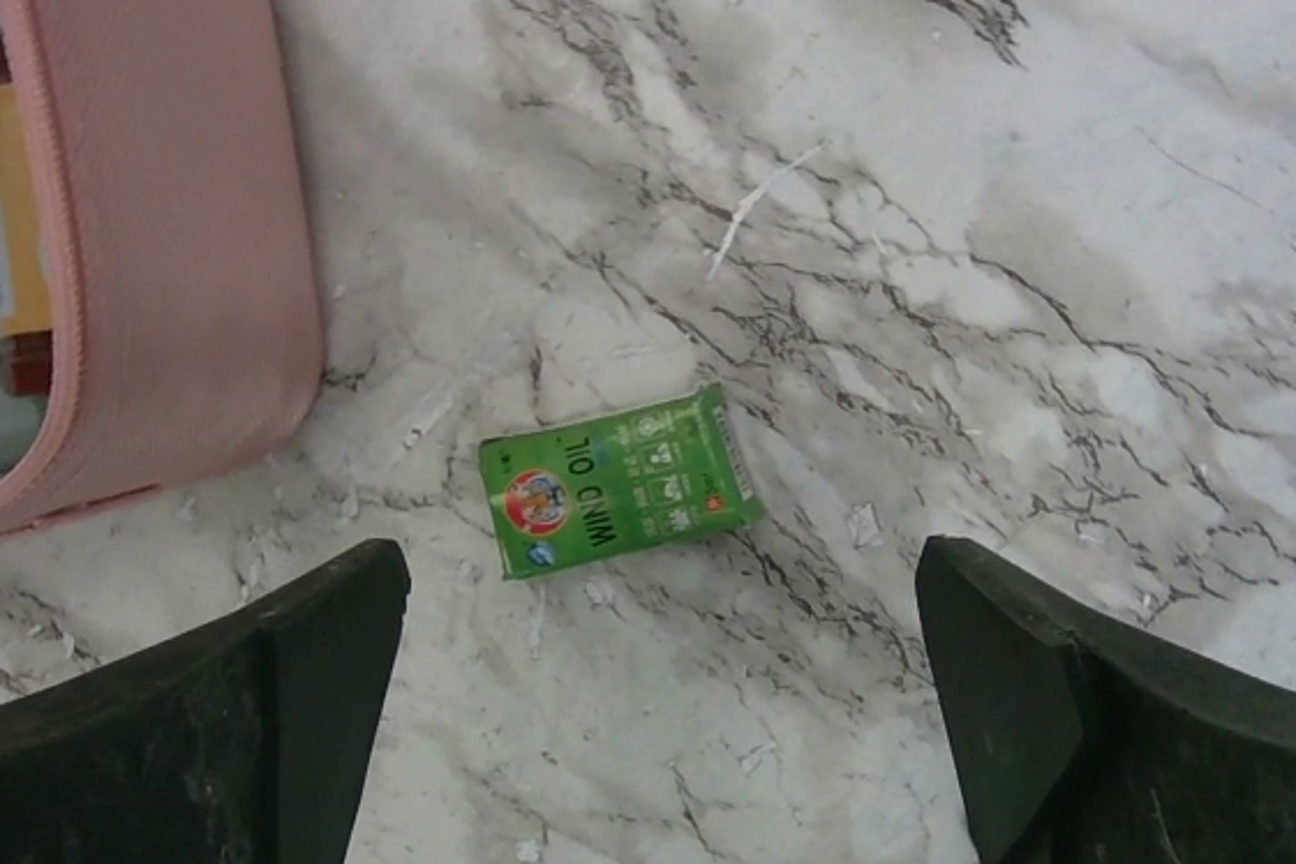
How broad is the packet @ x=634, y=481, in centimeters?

3.1 cm.

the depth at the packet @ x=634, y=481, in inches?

8.1 in.

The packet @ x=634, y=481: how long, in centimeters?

5.7 cm.

